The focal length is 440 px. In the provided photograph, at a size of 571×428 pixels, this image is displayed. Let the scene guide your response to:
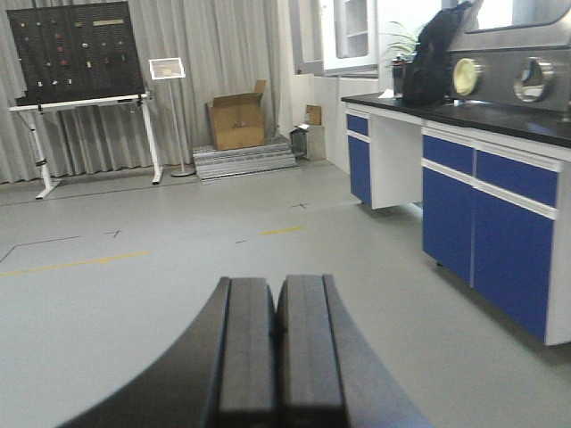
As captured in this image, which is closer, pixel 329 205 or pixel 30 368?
pixel 30 368

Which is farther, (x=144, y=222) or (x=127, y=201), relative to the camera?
(x=127, y=201)

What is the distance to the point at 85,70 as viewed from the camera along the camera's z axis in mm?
3864

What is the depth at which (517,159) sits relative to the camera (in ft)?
4.643

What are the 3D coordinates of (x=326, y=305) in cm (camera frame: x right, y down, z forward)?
(1.2, 2.6, 10.3)

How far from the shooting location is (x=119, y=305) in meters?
2.031

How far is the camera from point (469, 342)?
1579mm

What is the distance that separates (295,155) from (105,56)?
204.7 cm

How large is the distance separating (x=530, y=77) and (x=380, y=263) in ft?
3.561

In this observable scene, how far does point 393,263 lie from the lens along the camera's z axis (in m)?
2.210

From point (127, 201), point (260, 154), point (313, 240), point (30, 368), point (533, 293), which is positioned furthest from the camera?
point (260, 154)

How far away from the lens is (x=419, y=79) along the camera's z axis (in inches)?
79.98

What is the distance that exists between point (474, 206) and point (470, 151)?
211 millimetres

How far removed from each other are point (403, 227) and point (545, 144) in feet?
4.600

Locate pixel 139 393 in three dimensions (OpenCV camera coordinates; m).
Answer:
(-0.023, 0.033, 0.074)

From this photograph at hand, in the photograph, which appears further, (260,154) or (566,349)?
(260,154)

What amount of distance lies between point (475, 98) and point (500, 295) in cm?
81.0

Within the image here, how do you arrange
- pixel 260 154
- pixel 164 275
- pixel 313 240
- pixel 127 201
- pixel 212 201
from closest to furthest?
pixel 164 275, pixel 313 240, pixel 212 201, pixel 127 201, pixel 260 154

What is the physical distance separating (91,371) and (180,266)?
846 millimetres

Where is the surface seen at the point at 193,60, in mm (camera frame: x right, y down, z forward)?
(-879, -1427, 4698)

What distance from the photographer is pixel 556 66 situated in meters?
1.424

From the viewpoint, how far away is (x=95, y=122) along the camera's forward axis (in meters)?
4.608

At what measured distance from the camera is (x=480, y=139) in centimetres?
158.3
